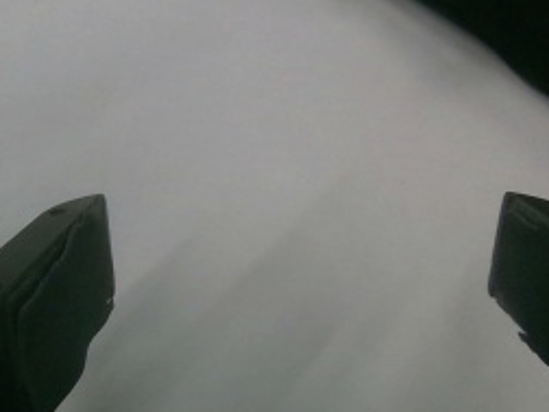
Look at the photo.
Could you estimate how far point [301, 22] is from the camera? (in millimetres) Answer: around 188 millimetres
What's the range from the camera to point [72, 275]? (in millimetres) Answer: around 77 millimetres
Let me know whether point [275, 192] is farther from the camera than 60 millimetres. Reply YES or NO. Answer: YES
